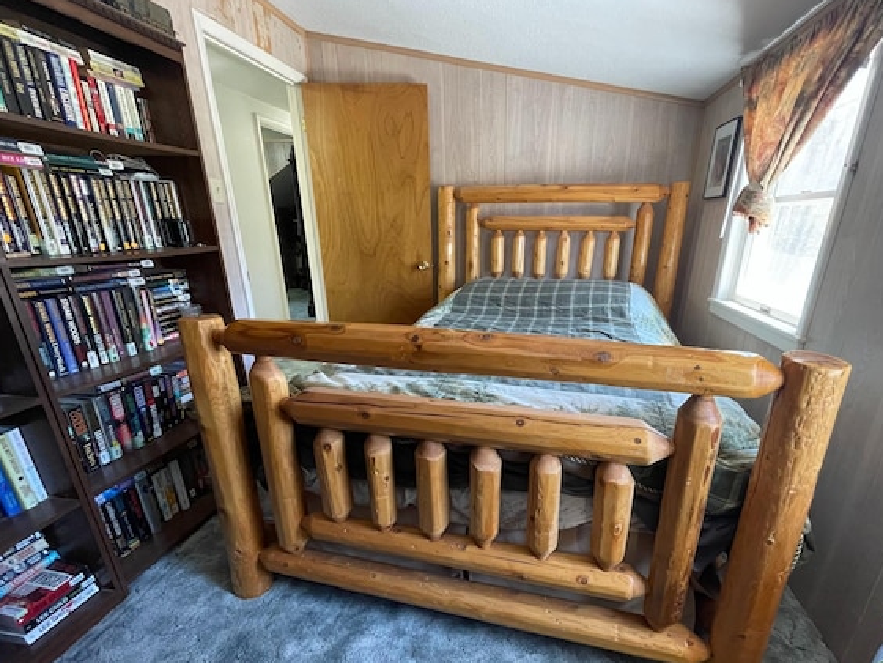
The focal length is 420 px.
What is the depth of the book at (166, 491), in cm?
161.5
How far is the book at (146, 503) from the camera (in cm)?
155.3
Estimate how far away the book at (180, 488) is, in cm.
167.6
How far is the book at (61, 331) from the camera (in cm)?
127.4
